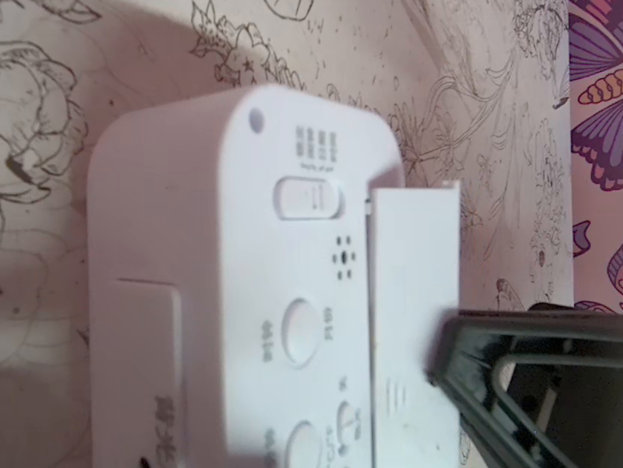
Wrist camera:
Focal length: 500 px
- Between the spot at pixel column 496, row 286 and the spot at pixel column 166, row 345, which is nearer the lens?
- the spot at pixel column 166, row 345
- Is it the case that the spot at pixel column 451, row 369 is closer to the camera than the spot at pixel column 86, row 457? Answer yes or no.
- no
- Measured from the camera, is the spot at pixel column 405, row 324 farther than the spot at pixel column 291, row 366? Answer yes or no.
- yes
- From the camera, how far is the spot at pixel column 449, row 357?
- roughly 5.2 inches
